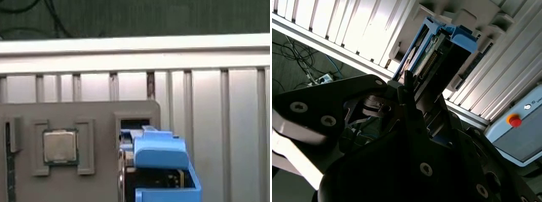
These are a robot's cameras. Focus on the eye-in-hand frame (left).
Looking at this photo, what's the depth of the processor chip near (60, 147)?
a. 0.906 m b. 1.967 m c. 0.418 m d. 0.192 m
c. 0.418 m
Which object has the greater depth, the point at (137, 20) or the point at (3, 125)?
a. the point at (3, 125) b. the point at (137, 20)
b. the point at (137, 20)
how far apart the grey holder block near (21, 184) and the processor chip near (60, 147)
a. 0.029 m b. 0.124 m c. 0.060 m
c. 0.060 m
